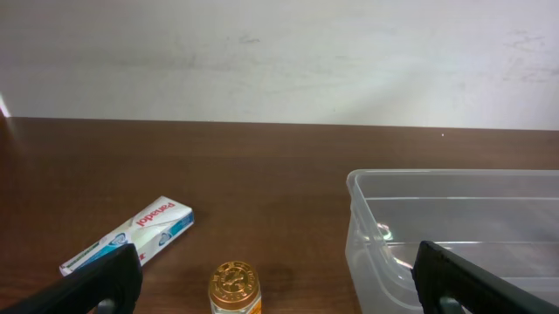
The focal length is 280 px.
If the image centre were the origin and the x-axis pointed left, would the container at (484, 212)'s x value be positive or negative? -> negative
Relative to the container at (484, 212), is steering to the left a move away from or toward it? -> away from
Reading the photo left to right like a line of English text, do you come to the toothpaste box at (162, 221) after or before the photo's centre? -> before
